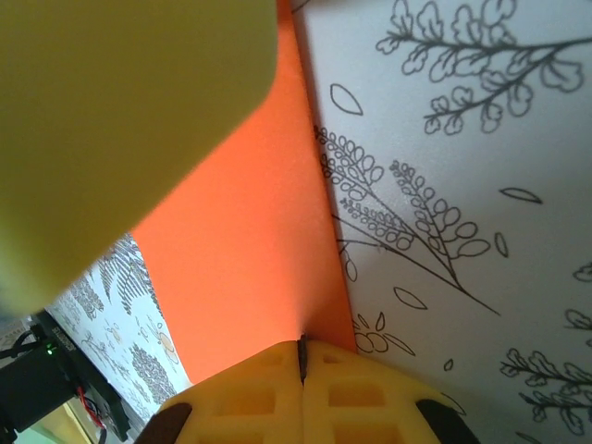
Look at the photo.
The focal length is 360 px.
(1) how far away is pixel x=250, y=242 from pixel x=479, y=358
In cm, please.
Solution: It comes to 5 centimeters.
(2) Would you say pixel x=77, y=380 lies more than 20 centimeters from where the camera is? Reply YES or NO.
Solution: YES.
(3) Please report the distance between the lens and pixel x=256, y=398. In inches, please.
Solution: Maybe 3 inches.
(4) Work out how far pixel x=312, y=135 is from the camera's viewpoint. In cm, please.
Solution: 7 centimeters from the camera.
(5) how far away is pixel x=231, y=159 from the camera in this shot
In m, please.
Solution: Around 0.08 meters.
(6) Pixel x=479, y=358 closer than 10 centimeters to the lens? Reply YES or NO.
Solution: YES.
